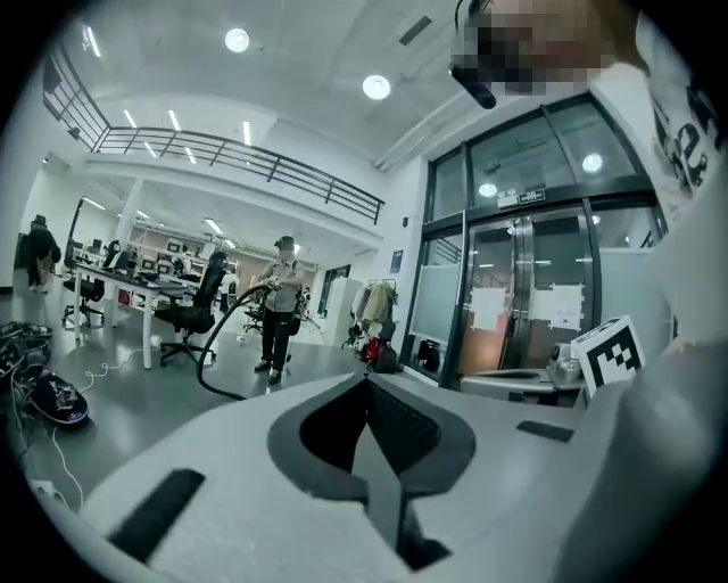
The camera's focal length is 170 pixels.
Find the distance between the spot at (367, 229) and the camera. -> 3.766 meters
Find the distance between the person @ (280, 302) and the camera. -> 1.899 meters
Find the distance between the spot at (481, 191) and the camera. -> 2.365 meters
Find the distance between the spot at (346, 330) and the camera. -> 4.150 meters
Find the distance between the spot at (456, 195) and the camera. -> 2.826 meters
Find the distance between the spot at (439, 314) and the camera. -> 2.663 meters
